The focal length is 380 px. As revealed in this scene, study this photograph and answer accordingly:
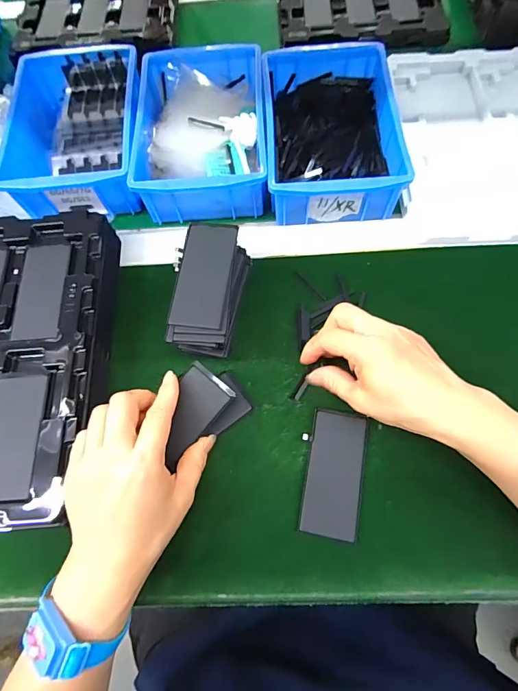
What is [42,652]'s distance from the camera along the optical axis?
229 mm

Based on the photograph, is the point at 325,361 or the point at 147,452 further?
the point at 325,361

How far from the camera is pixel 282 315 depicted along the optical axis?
14.53 inches

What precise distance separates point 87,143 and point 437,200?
0.389 m

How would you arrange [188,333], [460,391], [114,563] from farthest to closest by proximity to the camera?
[188,333]
[460,391]
[114,563]

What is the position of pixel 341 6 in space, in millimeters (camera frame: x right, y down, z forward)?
(114, -470, 533)

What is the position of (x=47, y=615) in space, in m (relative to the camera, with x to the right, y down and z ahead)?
(-0.132, 0.168, 0.239)

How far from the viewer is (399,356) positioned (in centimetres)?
27.7

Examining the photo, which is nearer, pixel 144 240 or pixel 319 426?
pixel 319 426

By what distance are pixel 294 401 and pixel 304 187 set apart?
0.643 feet

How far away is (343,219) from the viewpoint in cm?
40.3

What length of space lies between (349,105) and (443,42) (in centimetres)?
20.6

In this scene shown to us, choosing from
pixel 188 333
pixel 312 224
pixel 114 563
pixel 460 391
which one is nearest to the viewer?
pixel 114 563

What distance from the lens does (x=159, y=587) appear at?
29.0 centimetres

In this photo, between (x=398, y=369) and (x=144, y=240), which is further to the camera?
(x=144, y=240)

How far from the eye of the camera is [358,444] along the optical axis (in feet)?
1.041

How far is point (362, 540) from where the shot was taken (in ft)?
0.957

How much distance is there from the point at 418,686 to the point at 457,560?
0.085 m

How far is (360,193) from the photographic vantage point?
1.228 feet

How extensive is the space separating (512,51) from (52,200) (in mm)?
583

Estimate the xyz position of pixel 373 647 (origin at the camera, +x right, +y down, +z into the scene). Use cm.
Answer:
(8.9, 23.6, 30.0)

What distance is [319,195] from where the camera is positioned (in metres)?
0.372

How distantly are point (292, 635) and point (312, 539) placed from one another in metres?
0.103
